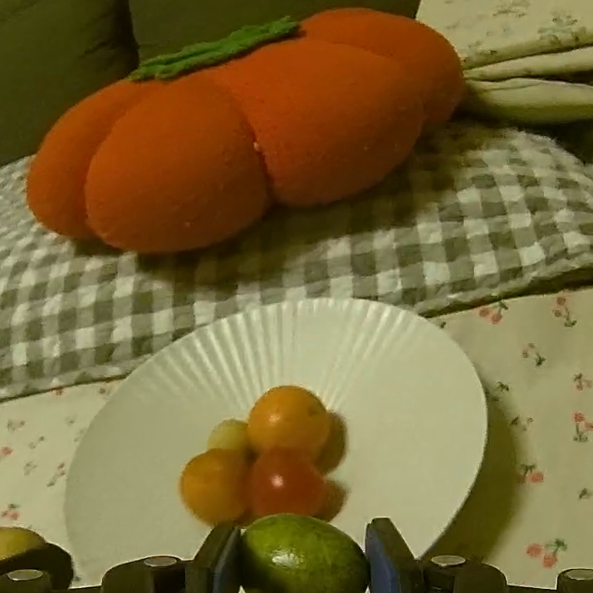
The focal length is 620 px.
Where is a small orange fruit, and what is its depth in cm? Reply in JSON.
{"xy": [288, 416], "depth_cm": 29.8}
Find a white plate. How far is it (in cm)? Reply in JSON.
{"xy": [409, 394], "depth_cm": 30.3}
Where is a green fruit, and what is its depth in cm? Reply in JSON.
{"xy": [302, 570], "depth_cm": 12.0}
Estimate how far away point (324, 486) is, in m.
0.276
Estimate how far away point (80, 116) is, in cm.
43.3
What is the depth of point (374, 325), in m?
0.334
